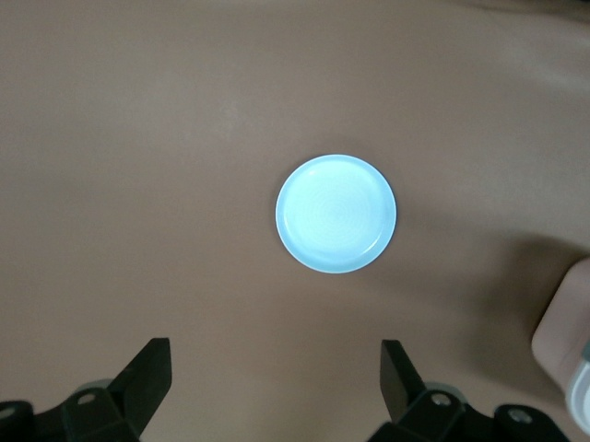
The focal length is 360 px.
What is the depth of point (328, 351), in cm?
61.3
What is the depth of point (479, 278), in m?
0.572
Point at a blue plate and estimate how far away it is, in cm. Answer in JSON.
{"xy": [337, 213], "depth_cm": 56.7}
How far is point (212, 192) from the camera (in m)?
0.584
